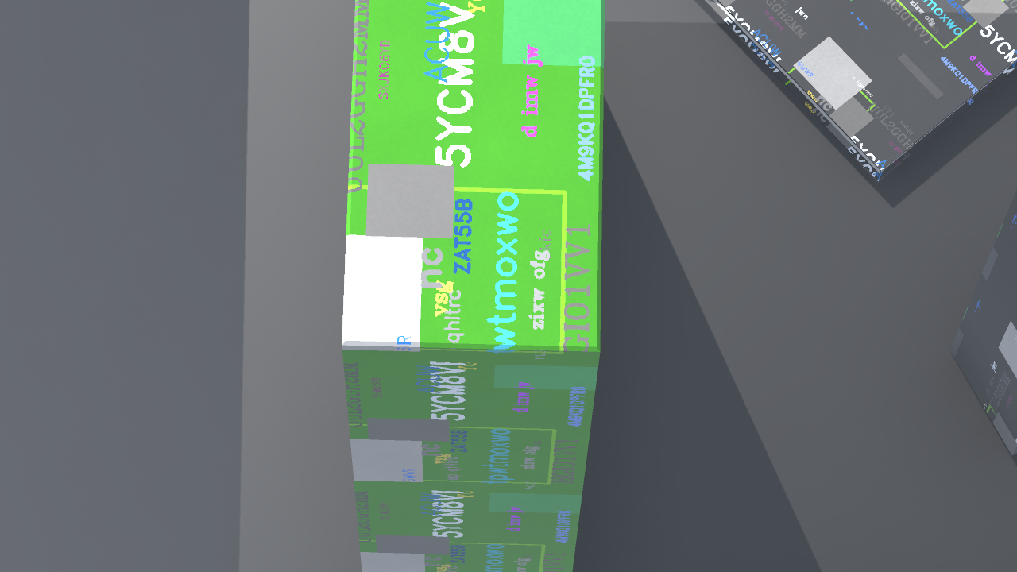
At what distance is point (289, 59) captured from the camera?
3.585ft

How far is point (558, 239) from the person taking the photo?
76.6cm

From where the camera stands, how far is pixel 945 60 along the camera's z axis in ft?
3.561

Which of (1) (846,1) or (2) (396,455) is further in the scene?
(1) (846,1)

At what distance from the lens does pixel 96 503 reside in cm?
104.4

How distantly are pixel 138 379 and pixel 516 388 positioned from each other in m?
0.296

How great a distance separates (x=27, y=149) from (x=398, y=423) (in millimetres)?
306

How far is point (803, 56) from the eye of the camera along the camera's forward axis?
108.5cm

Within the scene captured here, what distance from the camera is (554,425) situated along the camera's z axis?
809 millimetres

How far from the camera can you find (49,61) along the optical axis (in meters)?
1.091

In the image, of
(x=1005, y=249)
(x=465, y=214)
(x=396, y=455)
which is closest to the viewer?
(x=465, y=214)

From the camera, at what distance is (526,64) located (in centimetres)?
78.0

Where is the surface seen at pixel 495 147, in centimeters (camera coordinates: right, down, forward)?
(-0.3, -3.0, 77.3)

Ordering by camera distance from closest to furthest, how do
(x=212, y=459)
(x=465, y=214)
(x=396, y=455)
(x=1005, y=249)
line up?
(x=465, y=214), (x=396, y=455), (x=1005, y=249), (x=212, y=459)

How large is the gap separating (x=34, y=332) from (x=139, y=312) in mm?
32

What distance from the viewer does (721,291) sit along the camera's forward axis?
3.509 ft

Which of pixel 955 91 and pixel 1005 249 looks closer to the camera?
pixel 1005 249

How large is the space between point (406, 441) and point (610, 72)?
29.4 centimetres

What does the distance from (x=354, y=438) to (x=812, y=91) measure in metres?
0.304

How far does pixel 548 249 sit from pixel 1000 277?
0.255 meters

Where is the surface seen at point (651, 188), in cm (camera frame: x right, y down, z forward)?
(4.4, -3.0, 108.0)

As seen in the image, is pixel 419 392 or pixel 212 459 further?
pixel 212 459

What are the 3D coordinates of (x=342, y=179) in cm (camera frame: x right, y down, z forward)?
(-5.1, -3.2, 108.0)
